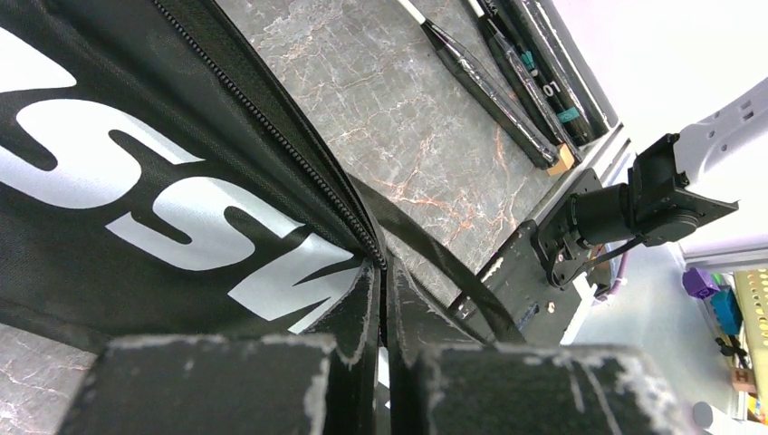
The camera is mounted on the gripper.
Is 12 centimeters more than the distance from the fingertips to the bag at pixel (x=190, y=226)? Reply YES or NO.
YES
